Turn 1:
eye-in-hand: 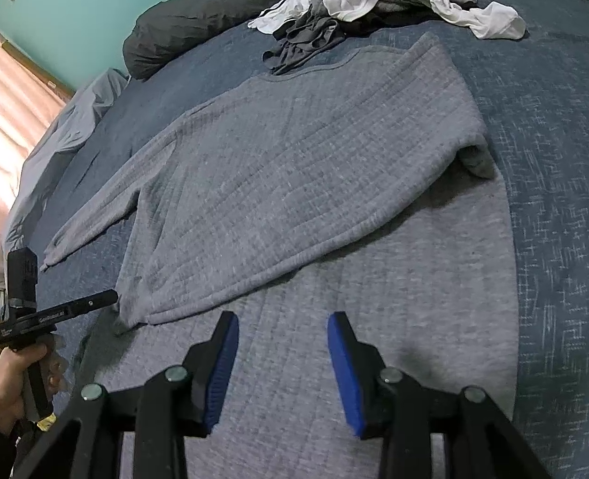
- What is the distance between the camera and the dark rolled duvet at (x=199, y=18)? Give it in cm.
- 71.6 centimetres
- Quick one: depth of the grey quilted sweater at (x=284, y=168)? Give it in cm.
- 29.9 centimetres
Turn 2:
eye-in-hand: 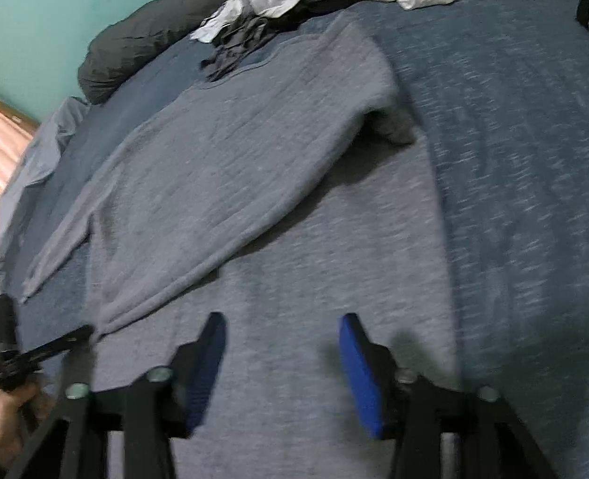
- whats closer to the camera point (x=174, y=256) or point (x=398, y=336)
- Point (x=398, y=336)
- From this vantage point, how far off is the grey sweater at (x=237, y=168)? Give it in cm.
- 27.7 centimetres
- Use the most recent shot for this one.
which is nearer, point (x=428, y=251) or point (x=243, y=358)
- Point (x=428, y=251)
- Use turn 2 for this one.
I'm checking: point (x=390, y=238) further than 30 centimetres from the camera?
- No
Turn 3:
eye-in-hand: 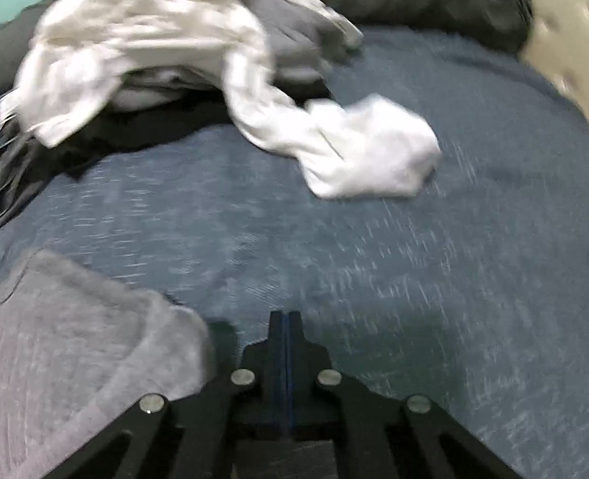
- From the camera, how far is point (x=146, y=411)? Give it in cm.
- 5.8 centimetres
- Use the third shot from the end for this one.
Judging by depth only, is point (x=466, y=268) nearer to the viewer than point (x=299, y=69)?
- Yes
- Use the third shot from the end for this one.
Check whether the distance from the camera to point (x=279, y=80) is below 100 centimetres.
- Yes
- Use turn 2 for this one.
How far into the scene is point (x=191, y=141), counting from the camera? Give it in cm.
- 35.1 centimetres
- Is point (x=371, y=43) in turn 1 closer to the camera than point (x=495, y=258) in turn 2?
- No
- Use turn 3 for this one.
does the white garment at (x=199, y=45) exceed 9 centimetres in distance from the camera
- Yes
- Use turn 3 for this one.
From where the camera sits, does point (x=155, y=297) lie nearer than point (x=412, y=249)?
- Yes
